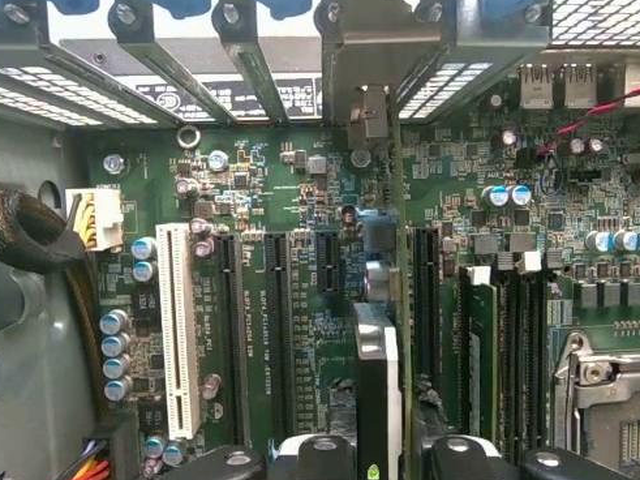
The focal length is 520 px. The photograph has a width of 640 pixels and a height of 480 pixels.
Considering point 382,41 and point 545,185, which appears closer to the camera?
point 382,41

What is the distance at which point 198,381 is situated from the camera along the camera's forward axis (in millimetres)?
217

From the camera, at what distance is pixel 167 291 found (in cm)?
20.6

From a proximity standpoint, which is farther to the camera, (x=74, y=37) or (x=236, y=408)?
(x=236, y=408)

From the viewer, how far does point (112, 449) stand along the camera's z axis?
0.20m

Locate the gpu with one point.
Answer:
[377,372]

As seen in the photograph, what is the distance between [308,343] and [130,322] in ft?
0.24

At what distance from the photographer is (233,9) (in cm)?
10.2

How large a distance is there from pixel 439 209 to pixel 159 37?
139mm

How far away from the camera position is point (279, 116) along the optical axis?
0.649ft

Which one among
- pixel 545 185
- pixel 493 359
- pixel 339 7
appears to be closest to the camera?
pixel 339 7

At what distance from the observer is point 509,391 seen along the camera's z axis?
216 millimetres

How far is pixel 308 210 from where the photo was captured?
0.705 ft

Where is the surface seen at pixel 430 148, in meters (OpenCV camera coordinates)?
(0.046, -0.038, 0.212)

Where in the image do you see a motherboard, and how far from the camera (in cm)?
(266, 189), 21.4 cm

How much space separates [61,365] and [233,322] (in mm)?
66

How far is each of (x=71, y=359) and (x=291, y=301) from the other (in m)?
0.09

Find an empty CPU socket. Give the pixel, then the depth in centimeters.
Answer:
[632,416], 21.7 centimeters

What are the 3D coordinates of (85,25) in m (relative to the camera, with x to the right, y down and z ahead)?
(-0.047, -0.043, 0.106)

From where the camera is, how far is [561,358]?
21.6cm
